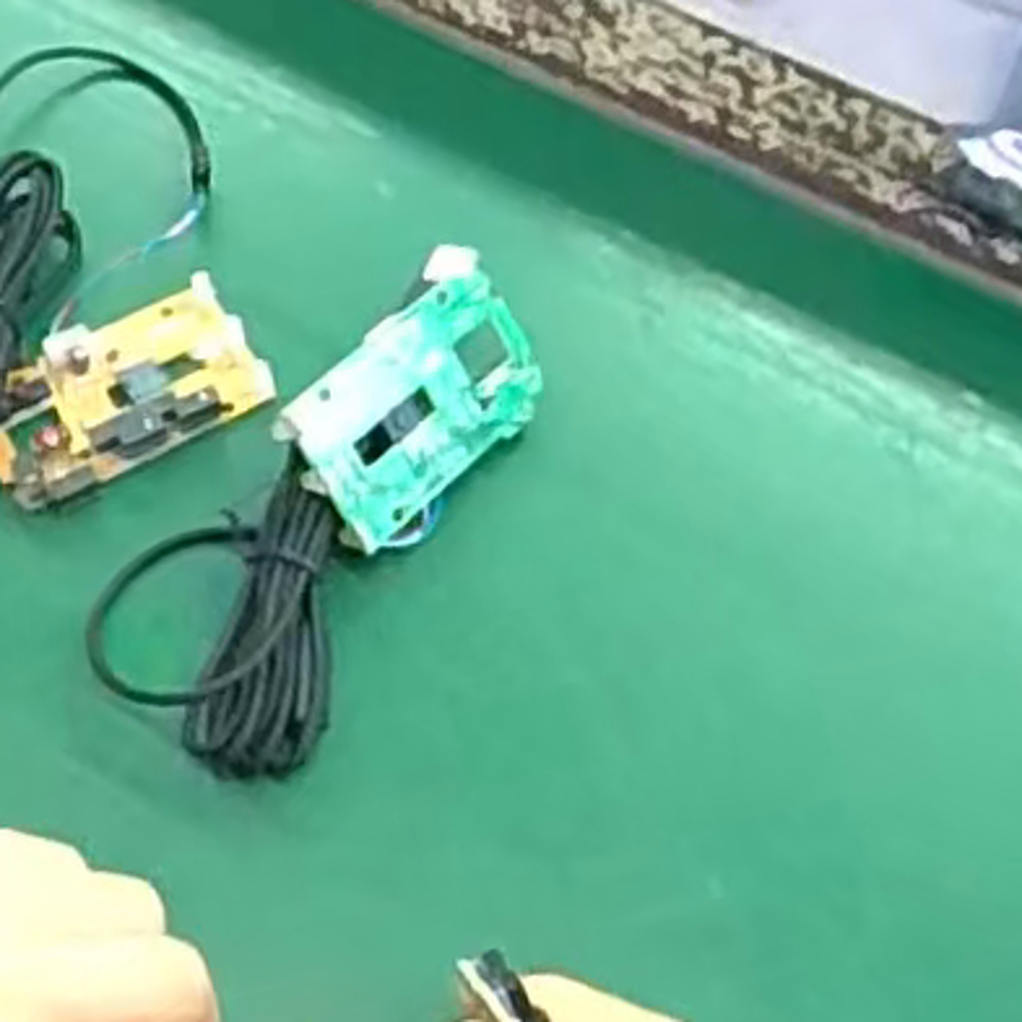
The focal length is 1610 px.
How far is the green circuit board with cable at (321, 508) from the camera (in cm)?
41.7
